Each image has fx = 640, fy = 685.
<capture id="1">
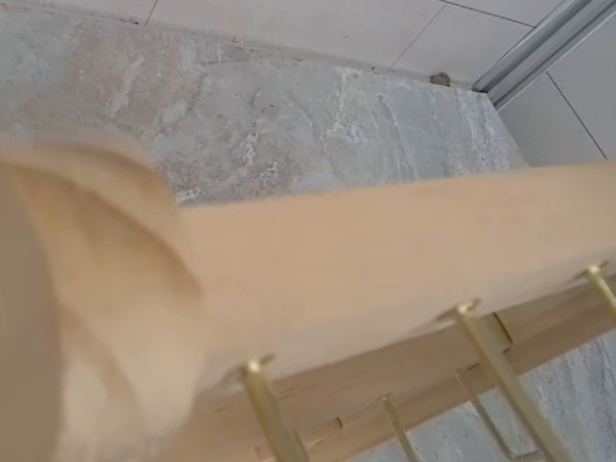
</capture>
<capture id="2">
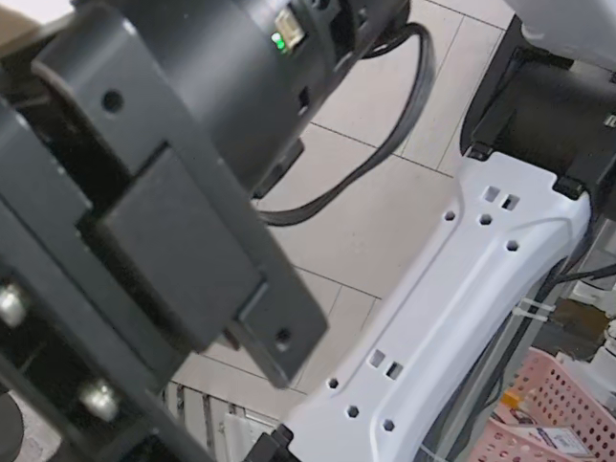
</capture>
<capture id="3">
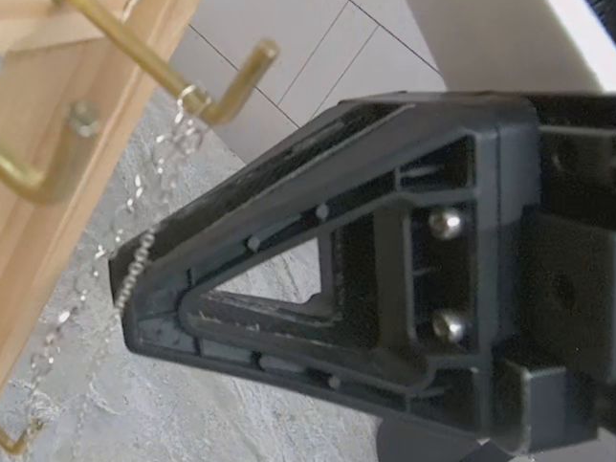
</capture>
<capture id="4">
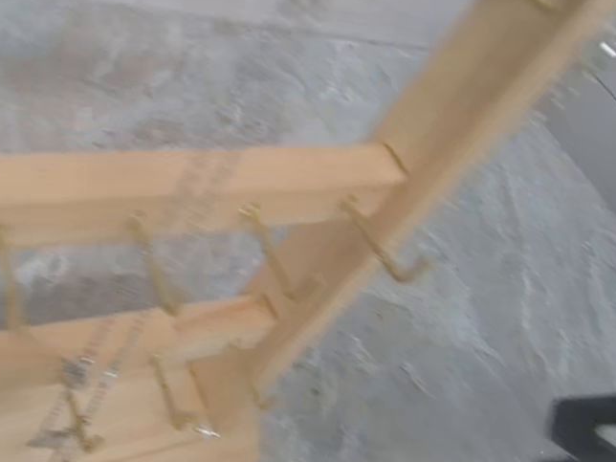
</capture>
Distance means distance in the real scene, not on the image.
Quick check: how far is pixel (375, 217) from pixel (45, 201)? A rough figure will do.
The real-world distance between pixel (375, 217) and pixel (45, 201) is approximately 13 cm.
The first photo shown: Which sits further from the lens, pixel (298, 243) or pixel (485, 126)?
Between pixel (298, 243) and pixel (485, 126), the one that lies farther from the camera is pixel (485, 126).
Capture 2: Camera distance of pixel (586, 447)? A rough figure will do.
The picture puts pixel (586, 447) at a depth of 86 cm.
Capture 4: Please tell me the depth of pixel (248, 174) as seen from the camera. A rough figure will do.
Seen from the camera, pixel (248, 174) lies at a depth of 19 cm.
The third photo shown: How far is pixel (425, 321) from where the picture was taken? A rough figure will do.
Pixel (425, 321) has a depth from the camera of 16 cm.
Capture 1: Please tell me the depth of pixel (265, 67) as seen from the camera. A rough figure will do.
Pixel (265, 67) lies at roughly 57 cm from the camera.
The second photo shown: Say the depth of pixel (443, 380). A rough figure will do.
Pixel (443, 380) is at a depth of 37 cm.
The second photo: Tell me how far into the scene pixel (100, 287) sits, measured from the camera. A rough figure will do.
Along the camera's viewing axis, pixel (100, 287) is 10 cm out.
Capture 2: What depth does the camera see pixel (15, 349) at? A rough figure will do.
The distance between the camera and pixel (15, 349) comes out to 10 cm.
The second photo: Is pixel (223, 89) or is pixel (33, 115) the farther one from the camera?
Given pixel (223, 89) and pixel (33, 115), the farther one from the lens is pixel (223, 89).
